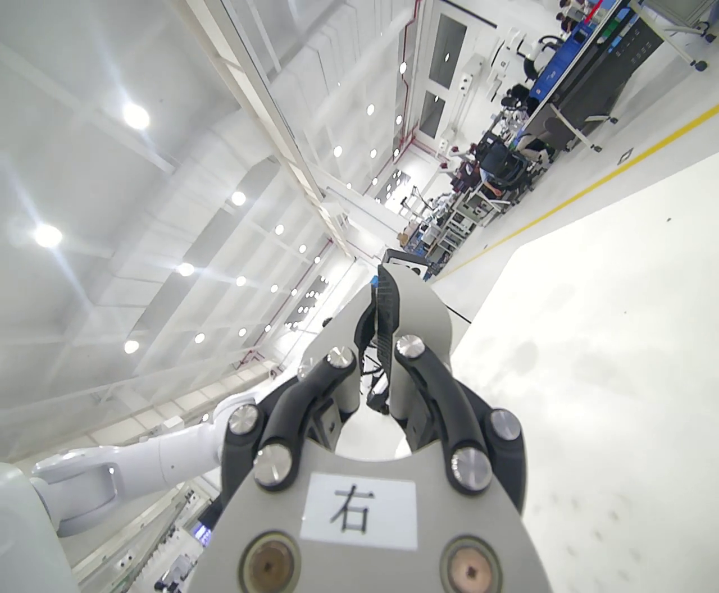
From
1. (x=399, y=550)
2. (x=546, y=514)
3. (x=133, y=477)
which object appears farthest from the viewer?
(x=133, y=477)

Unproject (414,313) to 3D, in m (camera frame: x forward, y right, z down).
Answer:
(0.106, 0.023, 0.015)

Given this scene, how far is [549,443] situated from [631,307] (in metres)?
0.164

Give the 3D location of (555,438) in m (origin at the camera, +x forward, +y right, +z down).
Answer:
(0.252, 0.200, 0.165)

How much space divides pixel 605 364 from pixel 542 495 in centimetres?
14.0

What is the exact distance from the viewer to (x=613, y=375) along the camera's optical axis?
234mm

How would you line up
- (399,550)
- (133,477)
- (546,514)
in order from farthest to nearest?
(133,477), (546,514), (399,550)

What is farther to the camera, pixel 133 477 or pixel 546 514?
pixel 133 477

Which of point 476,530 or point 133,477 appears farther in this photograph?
point 133,477

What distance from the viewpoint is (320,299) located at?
7.239 metres

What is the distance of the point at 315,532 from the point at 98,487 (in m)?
0.654

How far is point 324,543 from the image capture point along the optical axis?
5.2 cm

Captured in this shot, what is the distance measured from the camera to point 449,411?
75 mm

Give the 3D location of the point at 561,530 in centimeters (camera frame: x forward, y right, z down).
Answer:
(18.7, 16.5, 20.7)

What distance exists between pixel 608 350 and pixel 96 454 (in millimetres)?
801

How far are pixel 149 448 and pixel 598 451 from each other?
2.299 ft

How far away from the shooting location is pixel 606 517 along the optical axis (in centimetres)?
16.4

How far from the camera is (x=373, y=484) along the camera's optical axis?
0.204ft

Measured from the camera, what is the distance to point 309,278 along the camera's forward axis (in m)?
7.330

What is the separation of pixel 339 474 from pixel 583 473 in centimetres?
26.7

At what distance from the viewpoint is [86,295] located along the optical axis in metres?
3.162

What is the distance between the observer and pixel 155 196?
3306mm

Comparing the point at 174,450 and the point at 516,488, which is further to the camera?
the point at 174,450
